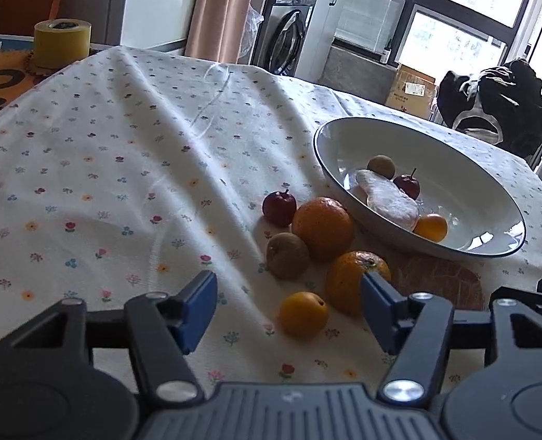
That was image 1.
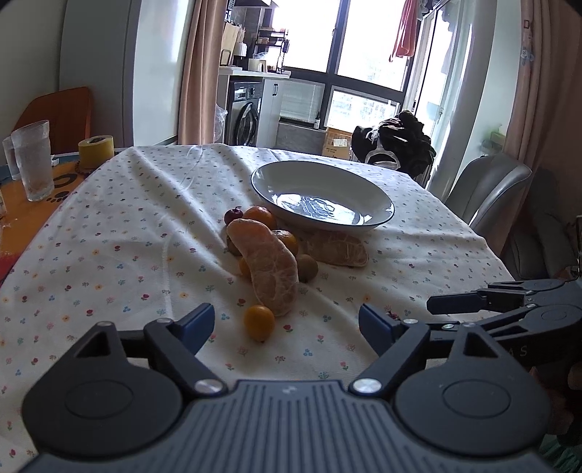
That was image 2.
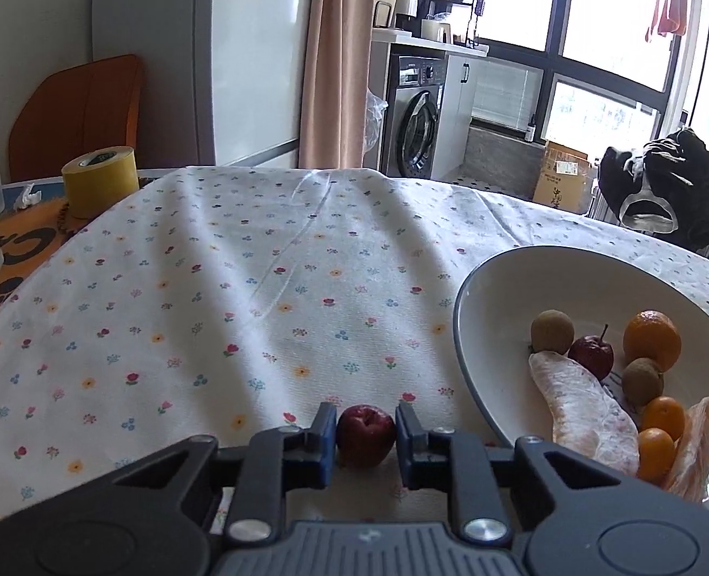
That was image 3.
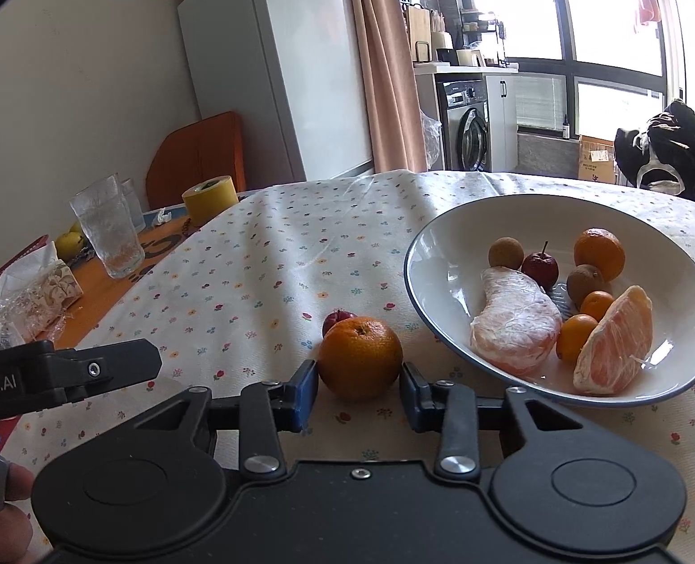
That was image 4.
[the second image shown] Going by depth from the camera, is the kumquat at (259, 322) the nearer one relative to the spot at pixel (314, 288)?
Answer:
Yes
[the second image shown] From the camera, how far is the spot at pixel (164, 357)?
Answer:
70 millimeters
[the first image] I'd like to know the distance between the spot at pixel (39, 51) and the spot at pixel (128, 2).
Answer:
548 millimeters
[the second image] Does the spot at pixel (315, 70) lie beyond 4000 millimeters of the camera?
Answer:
No
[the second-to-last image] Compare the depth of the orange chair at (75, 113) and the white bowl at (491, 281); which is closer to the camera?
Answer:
The white bowl
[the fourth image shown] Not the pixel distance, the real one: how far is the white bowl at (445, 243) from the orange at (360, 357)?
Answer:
125 millimeters
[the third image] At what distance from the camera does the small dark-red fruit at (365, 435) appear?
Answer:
131 millimeters
